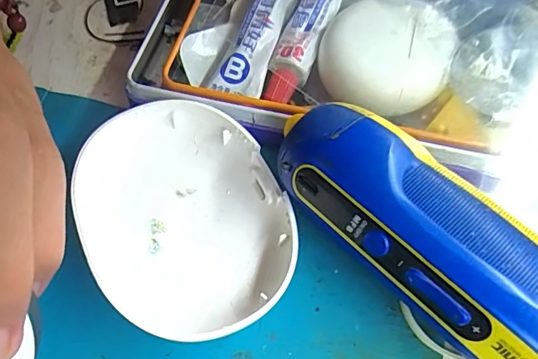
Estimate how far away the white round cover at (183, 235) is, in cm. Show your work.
Edge pixels: (180, 99), (180, 342)
True span ≈ 8.2 cm
Span in pixels = 342 - 99 = 243 px
Focal length ≈ 450 px
Depth = focal length × true span / span in pixels = 450 × 8.2 / 243 = 15.2 cm
